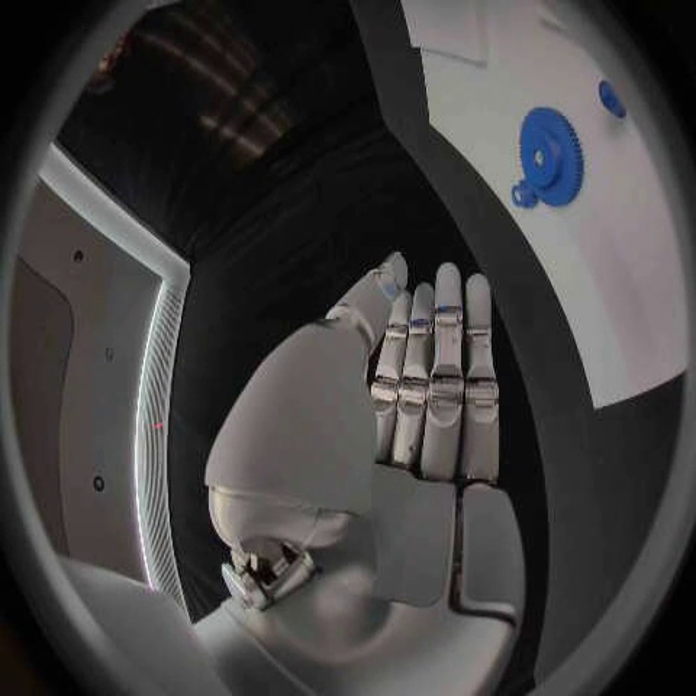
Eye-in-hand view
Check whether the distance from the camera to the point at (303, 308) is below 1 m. Yep.
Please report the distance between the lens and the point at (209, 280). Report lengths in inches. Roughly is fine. 43 in.
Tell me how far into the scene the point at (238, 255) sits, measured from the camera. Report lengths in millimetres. 1017 mm.
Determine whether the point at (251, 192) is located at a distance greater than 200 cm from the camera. Nope.
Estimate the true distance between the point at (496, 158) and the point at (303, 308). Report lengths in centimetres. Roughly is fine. 71 cm.
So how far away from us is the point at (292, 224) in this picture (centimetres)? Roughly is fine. 90 cm.
